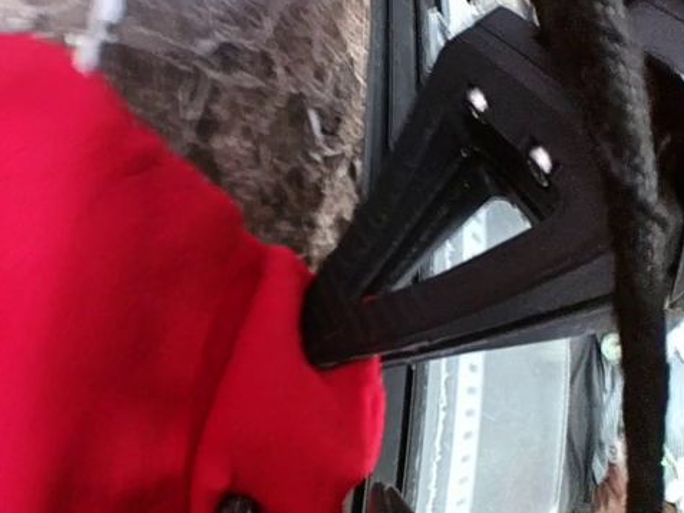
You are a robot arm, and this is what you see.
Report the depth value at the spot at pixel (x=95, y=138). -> Around 2.9in.
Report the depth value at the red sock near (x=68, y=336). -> Around 2.7in.
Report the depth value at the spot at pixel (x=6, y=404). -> Around 2.3in.
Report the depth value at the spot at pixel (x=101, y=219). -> Around 3.0in.
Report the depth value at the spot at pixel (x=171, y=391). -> Around 3.4in.
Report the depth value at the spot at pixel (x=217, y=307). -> Around 3.8in.
